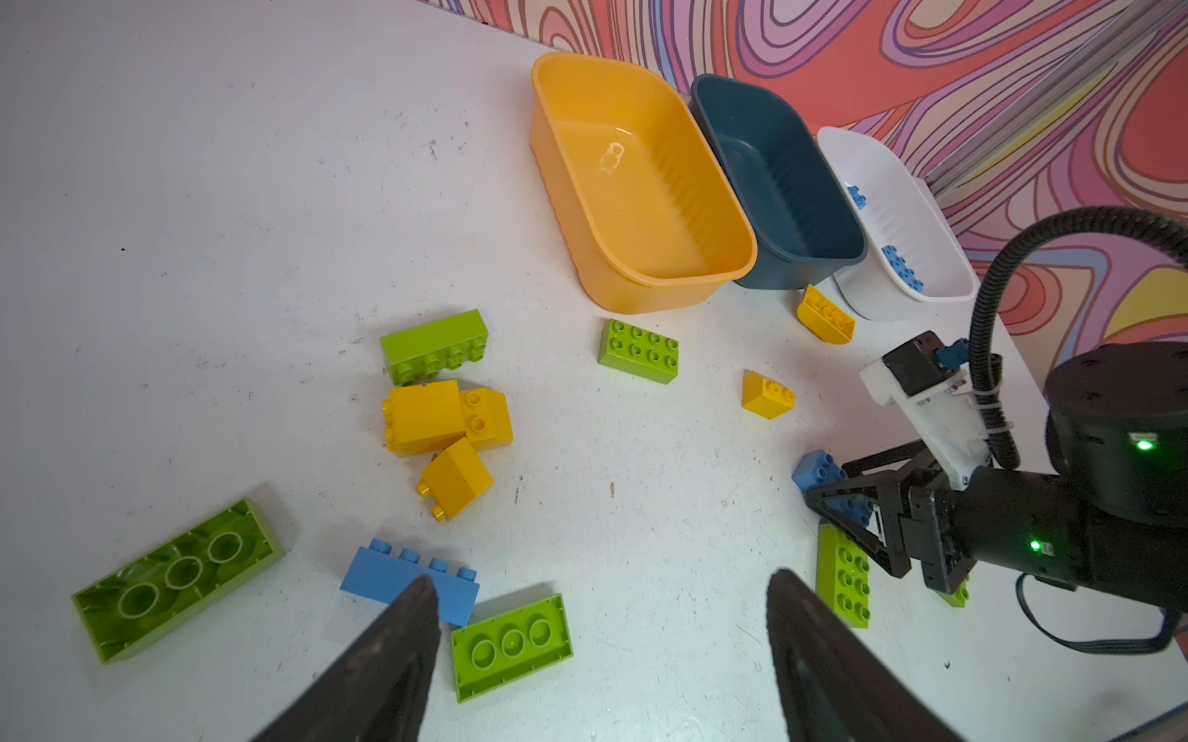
To get the green brick at pixel (517, 642) to the position of the blue lego at pixel (814, 472), move it in camera terms 22.6cm right, 6.4cm up and 10.9cm forward.
To be in the horizontal centre of the wrist-camera image, the green lego at pixel (150, 596) would need to be nudged to the right.
toward the blue lego at pixel (814, 472), the camera-relative depth direction for the green lego at pixel (150, 596): farther
The way the blue lego at pixel (814, 472) must go, vertically in the frame, to land at the green lego at pixel (150, 596) is down.
